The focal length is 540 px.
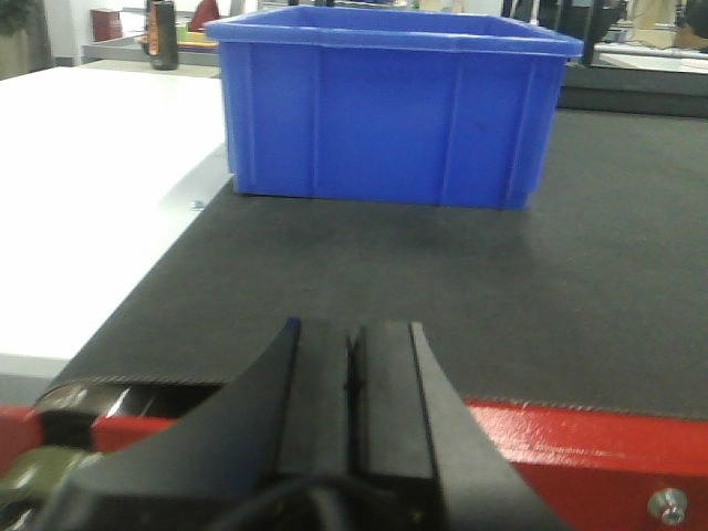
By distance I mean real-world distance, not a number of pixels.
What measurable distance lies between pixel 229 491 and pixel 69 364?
30.4 centimetres

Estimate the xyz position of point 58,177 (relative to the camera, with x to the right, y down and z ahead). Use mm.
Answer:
(-355, -78, 682)

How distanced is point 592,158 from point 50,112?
34.77 inches

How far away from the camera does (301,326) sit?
4.49 inches

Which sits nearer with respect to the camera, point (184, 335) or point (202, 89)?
point (184, 335)

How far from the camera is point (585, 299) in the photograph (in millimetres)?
411

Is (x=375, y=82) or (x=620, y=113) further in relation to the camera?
(x=620, y=113)

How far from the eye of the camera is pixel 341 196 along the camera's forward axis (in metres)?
0.570

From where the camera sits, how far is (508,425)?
0.280m

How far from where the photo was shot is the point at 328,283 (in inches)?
16.40

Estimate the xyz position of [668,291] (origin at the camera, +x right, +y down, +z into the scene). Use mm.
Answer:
(252, 40, 428)

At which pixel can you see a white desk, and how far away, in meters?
(87, 188), 0.641 meters

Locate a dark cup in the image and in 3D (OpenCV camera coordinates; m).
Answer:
(164, 23), at (-0.391, -0.473, 1.197)

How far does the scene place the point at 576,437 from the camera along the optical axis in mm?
278

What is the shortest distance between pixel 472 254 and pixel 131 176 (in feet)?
1.440

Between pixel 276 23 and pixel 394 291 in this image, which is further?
pixel 276 23

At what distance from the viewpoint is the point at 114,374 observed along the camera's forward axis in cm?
31.3

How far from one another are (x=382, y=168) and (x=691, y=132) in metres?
0.701

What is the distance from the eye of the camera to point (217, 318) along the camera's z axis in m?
0.368
